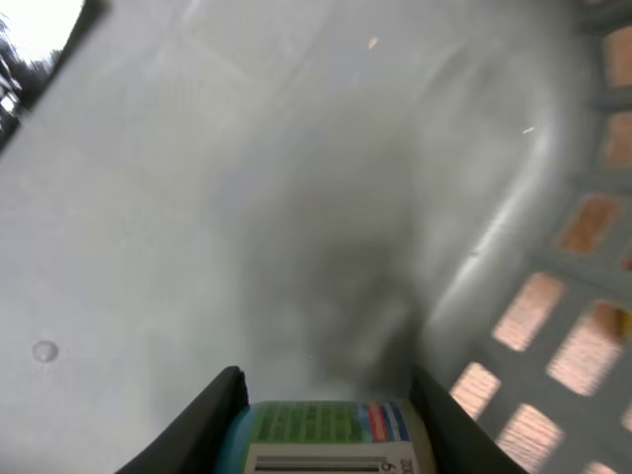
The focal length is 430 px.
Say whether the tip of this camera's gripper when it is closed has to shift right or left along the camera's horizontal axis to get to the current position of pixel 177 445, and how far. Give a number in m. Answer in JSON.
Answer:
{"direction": "left", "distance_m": 0.022}

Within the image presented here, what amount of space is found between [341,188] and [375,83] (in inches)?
1.35

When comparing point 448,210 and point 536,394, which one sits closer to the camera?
point 536,394

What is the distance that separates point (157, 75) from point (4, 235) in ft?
0.197

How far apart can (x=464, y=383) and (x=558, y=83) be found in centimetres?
10.6

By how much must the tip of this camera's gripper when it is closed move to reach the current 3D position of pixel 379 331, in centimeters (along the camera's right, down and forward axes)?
(2.1, -0.1, 5.5)

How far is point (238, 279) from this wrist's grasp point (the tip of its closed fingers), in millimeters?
52

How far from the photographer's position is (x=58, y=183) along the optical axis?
11.8cm

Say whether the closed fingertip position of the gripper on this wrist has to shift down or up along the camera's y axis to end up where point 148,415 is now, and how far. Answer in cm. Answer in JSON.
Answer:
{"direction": "down", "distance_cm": 2.4}

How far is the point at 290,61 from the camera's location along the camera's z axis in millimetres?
125

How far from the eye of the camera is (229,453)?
72 mm

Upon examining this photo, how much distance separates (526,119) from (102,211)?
0.139 meters

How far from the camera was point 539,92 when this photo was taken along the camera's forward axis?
0.142 meters

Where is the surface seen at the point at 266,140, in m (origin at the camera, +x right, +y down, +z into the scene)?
(-0.015, -0.029, 0.128)

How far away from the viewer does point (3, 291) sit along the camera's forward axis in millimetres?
120

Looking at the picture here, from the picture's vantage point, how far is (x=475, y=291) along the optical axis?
151 mm

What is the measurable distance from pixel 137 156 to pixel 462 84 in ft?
0.339

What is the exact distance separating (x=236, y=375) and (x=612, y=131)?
0.137 metres

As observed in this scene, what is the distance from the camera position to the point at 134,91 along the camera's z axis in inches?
4.63

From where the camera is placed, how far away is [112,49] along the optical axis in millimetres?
114

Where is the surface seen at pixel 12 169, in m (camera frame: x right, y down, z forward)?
(-0.080, -0.018, 0.114)

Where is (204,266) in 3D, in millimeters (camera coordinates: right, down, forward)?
(-34, 9, 132)

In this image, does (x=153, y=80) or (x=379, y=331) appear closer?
(x=153, y=80)

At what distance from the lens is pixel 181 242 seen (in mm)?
129
